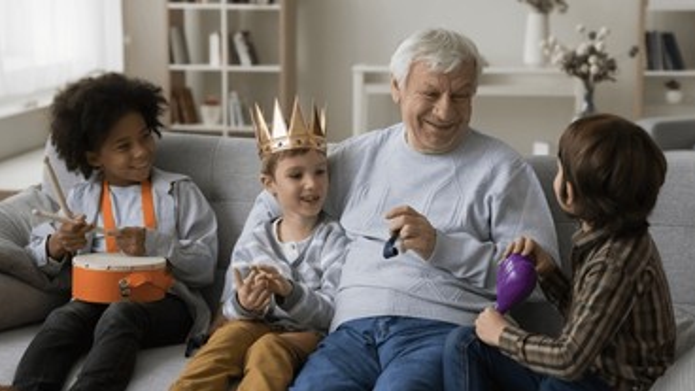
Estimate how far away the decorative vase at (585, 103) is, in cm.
595.3
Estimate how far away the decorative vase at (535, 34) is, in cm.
675.8
